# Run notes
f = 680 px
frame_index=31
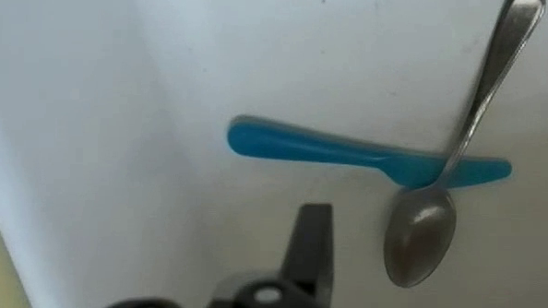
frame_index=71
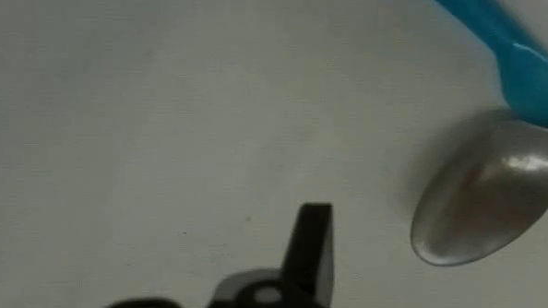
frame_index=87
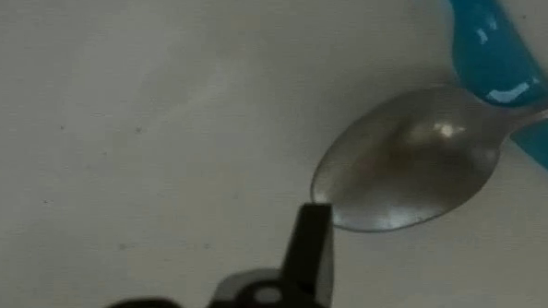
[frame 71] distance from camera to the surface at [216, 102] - 242 mm
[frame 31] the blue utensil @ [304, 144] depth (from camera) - 406 mm
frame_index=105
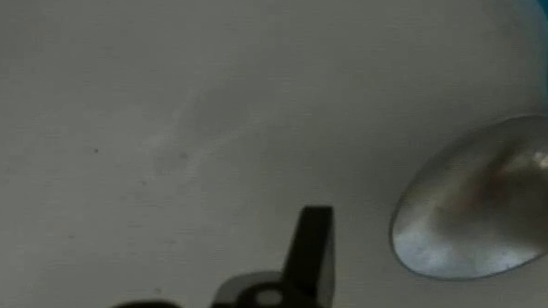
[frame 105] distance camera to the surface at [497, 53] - 180 mm
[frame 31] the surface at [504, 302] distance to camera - 429 mm
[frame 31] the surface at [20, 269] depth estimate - 285 mm
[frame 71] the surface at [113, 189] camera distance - 257 mm
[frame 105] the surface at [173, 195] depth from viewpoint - 200 mm
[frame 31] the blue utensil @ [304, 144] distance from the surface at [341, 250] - 75 mm
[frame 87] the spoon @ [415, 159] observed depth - 211 mm
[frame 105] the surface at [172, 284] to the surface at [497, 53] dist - 115 mm
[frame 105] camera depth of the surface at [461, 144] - 184 mm
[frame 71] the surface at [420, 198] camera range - 243 mm
